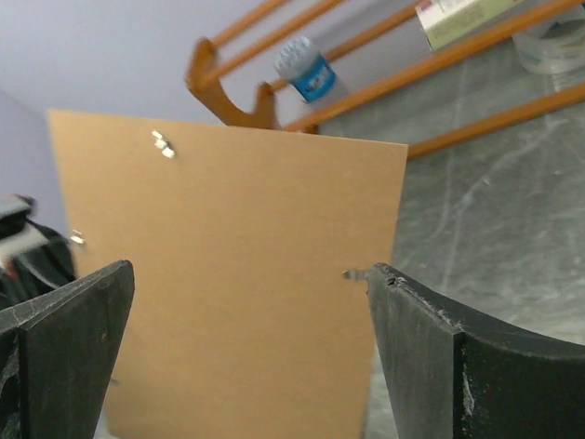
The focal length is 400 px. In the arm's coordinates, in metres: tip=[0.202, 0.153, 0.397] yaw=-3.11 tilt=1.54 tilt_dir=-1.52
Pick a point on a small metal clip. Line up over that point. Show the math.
Small metal clip: pixel (161, 143)
Spot straight below the gripper: (517, 434)
Gap right in the picture ≈ -0.109 m
Gap up in the picture ≈ 0.164 m
Picture right, in the arm's axes = (cos(yaw), sin(yaw)) = (cos(-3.11), sin(-3.11)) = (-1.000, -0.032)
Picture up, in the arm's axes = (-sin(yaw), cos(yaw)) = (0.032, -1.000)
Move = gap right × picture right + gap up × picture up = -0.109 × (-1.000, -0.032) + 0.164 × (0.032, -1.000) = (0.114, -0.161) m
Target = tip + move = (0.202, 0.153) + (0.114, -0.161) = (0.316, -0.008) m
Length of the move = √(0.114² + (-0.161)²) = 0.197 m
Lined up before the move (within 0.02 m)? 0.197 ≥ 0.02, so no
